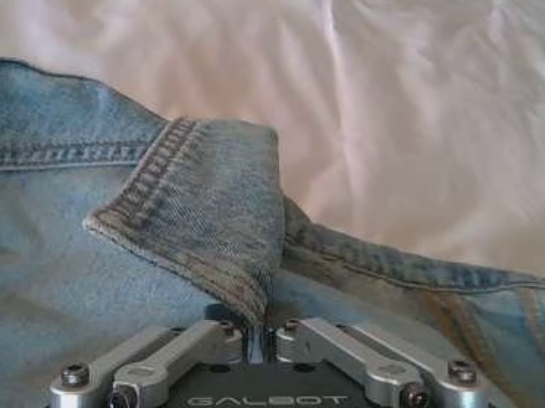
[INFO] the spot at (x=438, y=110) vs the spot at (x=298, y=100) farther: the spot at (x=438, y=110)
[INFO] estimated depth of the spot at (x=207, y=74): 46 cm
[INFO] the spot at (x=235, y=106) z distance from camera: 45 cm
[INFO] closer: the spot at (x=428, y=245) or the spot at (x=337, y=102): the spot at (x=428, y=245)
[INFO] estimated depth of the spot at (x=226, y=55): 49 cm
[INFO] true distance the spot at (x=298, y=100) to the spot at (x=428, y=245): 16 cm
